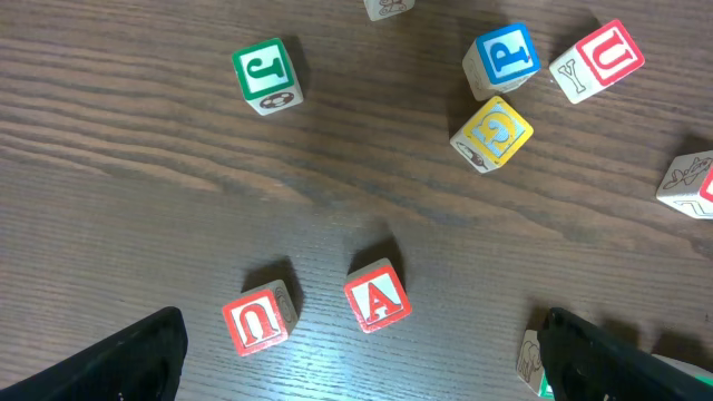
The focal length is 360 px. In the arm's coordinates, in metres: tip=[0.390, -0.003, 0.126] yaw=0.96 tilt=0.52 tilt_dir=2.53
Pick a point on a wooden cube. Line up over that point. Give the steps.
Wooden cube: at (261, 315)
Where the gripper would land: (356, 273)
Offset right in the picture ≈ -0.053 m
Offset up in the picture ≈ -0.024 m
Picture right, in the arm's axes = (cos(yaw), sin(yaw)) = (cos(0.96), sin(0.96)) = (0.574, 0.819)
Picture up, in the arm's axes = (-sin(yaw), cos(yaw)) = (-0.819, 0.574)
Move = offset right · picture right + offset up · picture up = -0.053 · (0.574, 0.819) + (-0.024) · (-0.819, 0.574) = (-0.011, -0.057) m
Goal = tip + move = (0.390, -0.003) + (-0.011, -0.057) = (0.379, -0.060) m
Distance to move = √((-0.011)² + (-0.057)²) = 0.058 m
Lined up to begin with (within 0.02 m)? 0.058 ≥ 0.02, so no
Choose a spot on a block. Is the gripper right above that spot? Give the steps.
Block: at (605, 56)
Where the gripper would land: (356, 273)
Offset right in the picture ≈ 0.138 m
Offset up in the picture ≈ 0.124 m
Picture right, in the arm's axes = (cos(yaw), sin(yaw)) = (cos(0.96), sin(0.96)) = (0.574, 0.819)
Picture up, in the arm's axes = (-sin(yaw), cos(yaw)) = (-0.819, 0.574)
Move = offset right · picture right + offset up · picture up = 0.138 · (0.574, 0.819) + 0.124 · (-0.819, 0.574) = (-0.022, 0.184) m
Goal = tip + move = (0.390, -0.003) + (-0.022, 0.184) = (0.368, 0.181) m
Distance to move = √((-0.022)² + 0.184²) = 0.185 m
Lined up (within 0.02 m)? 0.185 ≥ 0.02, so no
